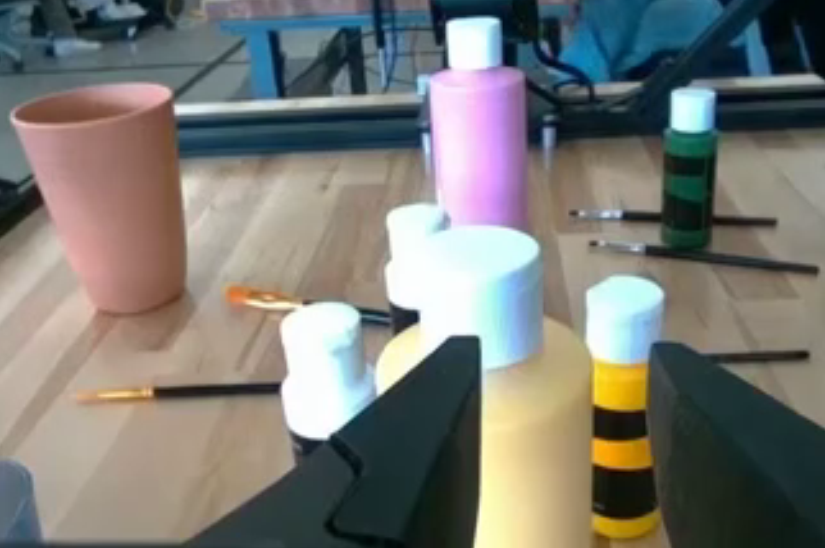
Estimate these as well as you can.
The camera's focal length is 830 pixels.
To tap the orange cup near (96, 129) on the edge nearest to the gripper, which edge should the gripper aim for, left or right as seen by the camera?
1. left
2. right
2
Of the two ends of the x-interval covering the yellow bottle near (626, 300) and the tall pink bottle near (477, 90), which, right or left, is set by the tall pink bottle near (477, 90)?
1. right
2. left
2
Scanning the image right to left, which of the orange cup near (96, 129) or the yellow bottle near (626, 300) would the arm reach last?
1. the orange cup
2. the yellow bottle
1
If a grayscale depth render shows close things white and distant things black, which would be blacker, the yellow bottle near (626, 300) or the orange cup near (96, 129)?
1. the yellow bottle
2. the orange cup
2
